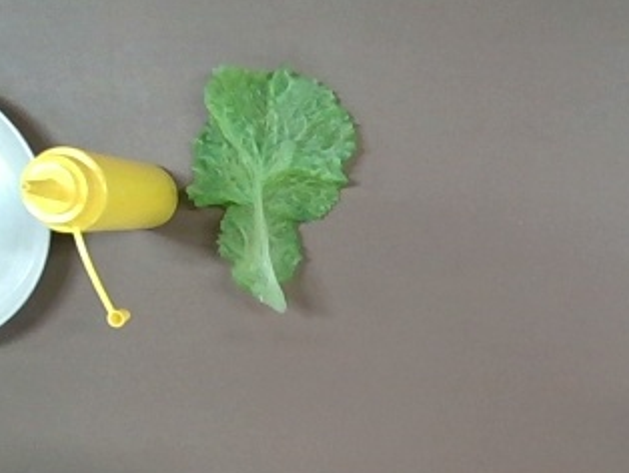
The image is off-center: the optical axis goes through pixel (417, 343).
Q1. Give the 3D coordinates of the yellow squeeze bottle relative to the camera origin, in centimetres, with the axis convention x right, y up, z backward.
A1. (-18.8, 8.4, -42.5)

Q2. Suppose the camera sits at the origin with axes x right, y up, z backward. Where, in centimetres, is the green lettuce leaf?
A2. (-10.0, 14.4, -55.0)

